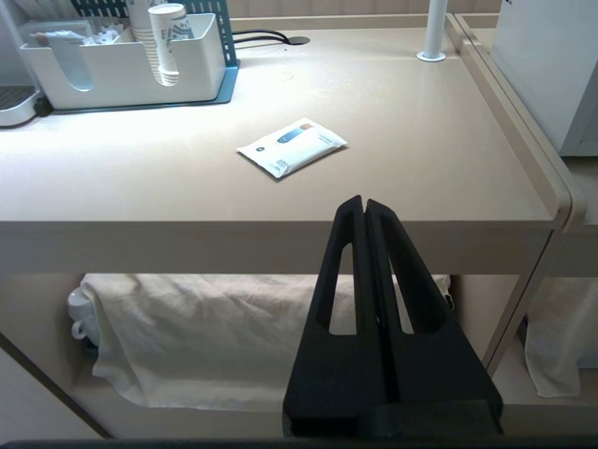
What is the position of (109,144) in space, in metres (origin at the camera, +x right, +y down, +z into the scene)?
(-0.277, -0.116, 0.621)

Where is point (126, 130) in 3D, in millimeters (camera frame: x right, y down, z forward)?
(-264, -144, 650)

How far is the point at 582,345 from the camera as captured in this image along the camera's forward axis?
0.736 m

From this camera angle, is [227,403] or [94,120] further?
[227,403]

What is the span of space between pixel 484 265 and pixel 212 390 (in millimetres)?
606

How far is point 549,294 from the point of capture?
0.763 meters

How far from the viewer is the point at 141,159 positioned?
58.4 cm

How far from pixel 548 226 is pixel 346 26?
0.720 m

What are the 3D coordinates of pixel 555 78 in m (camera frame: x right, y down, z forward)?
(0.330, -0.187, 0.498)

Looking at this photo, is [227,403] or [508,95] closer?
[508,95]

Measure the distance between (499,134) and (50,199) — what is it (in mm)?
608

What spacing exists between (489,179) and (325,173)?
8.09 inches

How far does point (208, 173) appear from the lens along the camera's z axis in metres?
0.545

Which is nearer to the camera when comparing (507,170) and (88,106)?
(507,170)

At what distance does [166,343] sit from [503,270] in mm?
660

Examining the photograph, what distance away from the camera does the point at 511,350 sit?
0.837 meters

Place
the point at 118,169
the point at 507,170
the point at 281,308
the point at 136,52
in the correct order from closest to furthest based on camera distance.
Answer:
the point at 507,170 → the point at 118,169 → the point at 136,52 → the point at 281,308

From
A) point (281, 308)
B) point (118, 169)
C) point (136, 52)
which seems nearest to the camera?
point (118, 169)

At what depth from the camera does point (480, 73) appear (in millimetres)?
676

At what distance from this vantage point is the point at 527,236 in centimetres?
45.3

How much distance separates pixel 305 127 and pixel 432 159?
0.192m

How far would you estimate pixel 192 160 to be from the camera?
57.2cm

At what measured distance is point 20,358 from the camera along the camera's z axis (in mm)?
783
